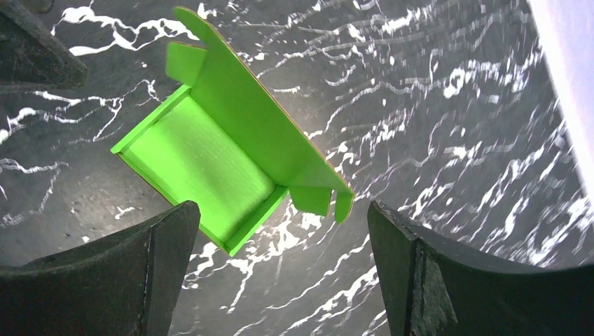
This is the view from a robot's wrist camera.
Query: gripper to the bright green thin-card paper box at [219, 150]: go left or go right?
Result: left
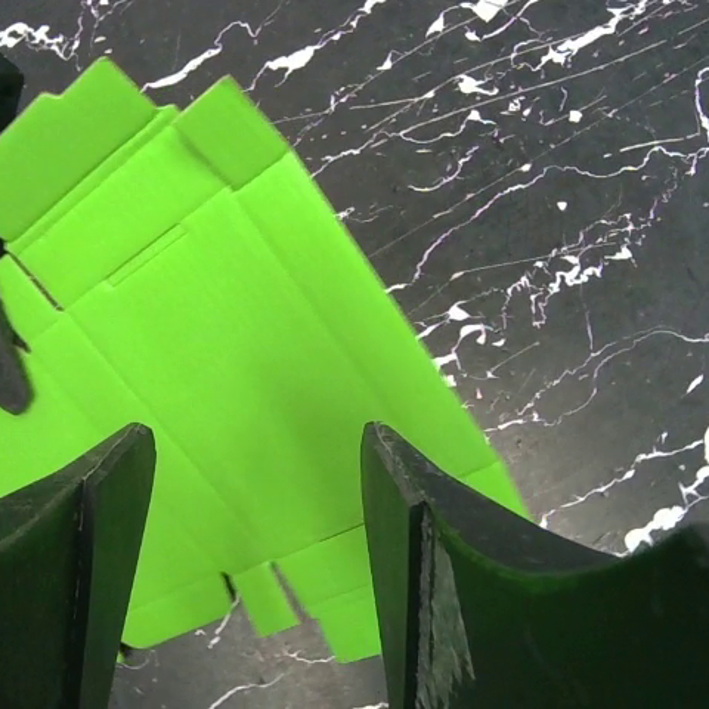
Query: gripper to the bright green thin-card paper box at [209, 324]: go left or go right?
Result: left
